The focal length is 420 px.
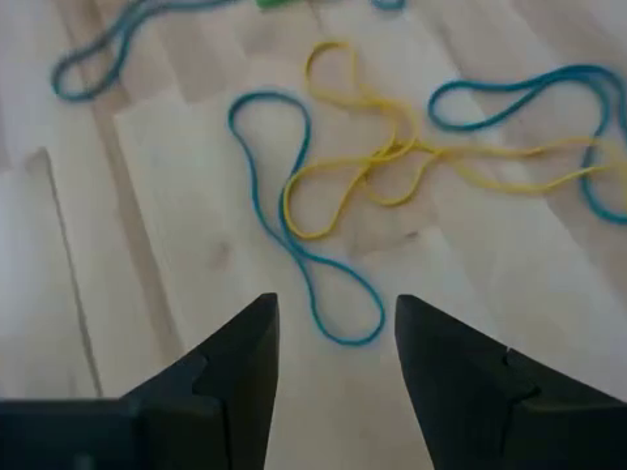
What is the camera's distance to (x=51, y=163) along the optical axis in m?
0.240

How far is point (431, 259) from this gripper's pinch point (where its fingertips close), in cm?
9.1

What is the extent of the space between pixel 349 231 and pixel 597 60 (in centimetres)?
14.4

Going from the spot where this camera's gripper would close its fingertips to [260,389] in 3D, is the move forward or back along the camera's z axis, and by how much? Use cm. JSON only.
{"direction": "back", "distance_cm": 3.1}

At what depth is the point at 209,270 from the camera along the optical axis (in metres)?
0.204

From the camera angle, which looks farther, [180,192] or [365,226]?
[180,192]

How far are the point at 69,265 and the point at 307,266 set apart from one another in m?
0.127

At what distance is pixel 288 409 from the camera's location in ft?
0.586

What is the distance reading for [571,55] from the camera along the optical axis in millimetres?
208

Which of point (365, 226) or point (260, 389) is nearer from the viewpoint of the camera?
point (260, 389)

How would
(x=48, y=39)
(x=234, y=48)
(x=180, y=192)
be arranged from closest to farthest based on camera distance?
(x=180, y=192) → (x=234, y=48) → (x=48, y=39)

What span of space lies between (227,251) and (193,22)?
0.491 ft

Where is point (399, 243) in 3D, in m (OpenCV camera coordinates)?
(0.039, 0.004, 0.193)

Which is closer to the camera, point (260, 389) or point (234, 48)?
point (260, 389)

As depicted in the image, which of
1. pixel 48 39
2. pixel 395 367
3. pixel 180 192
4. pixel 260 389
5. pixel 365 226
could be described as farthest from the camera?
pixel 48 39

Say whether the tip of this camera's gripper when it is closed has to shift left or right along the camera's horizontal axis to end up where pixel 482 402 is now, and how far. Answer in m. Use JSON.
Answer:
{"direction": "right", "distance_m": 0.020}

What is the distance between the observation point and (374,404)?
0.174 meters

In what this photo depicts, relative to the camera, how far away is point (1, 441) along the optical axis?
0.034 metres

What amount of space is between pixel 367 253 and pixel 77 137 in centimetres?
18.3

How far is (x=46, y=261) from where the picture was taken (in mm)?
221

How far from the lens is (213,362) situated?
68mm

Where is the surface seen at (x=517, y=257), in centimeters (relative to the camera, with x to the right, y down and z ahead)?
(8.7, 1.0, 18.3)

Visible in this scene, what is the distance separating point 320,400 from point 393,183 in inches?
4.07

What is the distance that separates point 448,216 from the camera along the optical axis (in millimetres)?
193

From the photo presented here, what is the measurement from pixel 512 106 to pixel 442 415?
0.565 ft

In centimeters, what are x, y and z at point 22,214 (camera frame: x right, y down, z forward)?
(-16.5, -1.1, 23.3)

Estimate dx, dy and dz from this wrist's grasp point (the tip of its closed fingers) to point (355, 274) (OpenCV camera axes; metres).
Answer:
(0.012, -0.002, 0.082)
